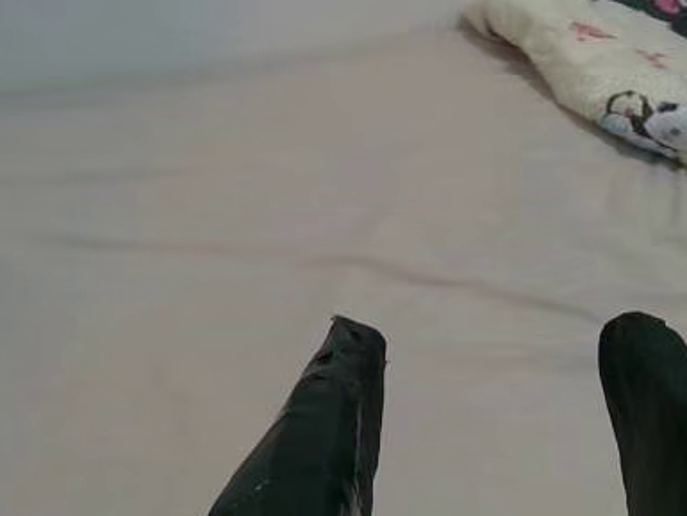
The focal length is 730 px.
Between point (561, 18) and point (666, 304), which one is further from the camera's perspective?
point (561, 18)

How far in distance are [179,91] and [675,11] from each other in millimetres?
742

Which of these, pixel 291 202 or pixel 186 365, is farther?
pixel 291 202

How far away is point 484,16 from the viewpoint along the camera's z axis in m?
1.092

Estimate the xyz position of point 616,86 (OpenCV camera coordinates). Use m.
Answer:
(0.345, -0.217, 0.895)

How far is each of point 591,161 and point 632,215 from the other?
10.5 centimetres

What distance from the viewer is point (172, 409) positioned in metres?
0.585

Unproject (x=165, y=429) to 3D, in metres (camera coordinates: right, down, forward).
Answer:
(-0.136, 0.132, 0.571)

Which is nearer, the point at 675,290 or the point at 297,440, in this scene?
the point at 297,440

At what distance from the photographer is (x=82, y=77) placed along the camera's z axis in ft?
3.141

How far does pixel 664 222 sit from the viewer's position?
0.790 m

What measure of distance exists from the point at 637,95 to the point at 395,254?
39.0 centimetres

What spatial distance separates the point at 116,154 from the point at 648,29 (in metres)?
0.751

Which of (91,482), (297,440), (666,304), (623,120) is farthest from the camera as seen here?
(623,120)

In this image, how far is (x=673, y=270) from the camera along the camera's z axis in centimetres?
72.9

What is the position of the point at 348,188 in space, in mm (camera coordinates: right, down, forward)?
(7, -78, 823)

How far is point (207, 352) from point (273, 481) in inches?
22.61

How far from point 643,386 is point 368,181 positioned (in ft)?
2.490

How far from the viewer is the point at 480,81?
3.326ft

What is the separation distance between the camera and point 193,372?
0.614 metres

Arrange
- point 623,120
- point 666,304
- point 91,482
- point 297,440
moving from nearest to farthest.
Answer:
point 297,440 < point 91,482 < point 666,304 < point 623,120

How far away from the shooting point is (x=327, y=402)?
0.082 m

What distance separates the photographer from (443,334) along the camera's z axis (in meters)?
0.653
